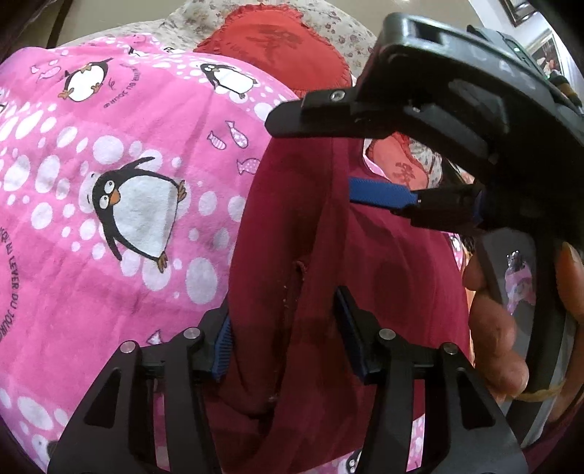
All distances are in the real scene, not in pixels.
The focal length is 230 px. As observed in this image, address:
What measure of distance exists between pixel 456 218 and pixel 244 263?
126 millimetres

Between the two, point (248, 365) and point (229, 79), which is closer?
point (248, 365)

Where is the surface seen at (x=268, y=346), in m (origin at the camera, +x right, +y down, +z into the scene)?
(-0.009, 0.049, 0.093)

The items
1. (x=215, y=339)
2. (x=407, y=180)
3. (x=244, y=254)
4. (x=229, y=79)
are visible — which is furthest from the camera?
(x=407, y=180)

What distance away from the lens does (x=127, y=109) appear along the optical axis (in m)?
0.09

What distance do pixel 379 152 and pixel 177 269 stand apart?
791 millimetres

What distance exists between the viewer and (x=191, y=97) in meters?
0.12

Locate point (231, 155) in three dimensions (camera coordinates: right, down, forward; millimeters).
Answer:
(-34, -50, 125)

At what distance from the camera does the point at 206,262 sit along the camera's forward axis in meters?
0.11

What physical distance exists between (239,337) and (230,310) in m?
0.01

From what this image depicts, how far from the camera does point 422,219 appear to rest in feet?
0.44

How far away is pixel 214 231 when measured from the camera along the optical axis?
11.2cm

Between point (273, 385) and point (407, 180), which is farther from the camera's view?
point (407, 180)

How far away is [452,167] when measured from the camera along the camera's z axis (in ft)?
3.42

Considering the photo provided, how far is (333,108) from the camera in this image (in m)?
0.07

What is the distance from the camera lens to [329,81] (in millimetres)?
434

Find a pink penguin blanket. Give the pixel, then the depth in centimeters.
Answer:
(109, 182), 8.1 centimeters

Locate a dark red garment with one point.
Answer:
(365, 276)

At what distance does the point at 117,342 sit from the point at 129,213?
60 millimetres
